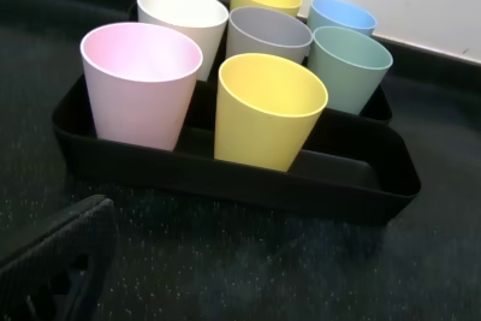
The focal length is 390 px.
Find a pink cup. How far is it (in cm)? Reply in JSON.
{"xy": [142, 59], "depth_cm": 30.4}
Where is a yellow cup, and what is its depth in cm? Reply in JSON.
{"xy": [273, 95], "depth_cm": 32.8}
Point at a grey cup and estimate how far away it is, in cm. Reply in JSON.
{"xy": [257, 21], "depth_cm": 40.4}
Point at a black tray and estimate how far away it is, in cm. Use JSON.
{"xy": [343, 168], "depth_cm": 37.5}
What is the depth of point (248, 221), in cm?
30.2
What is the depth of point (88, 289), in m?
0.094
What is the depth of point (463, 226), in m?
0.366
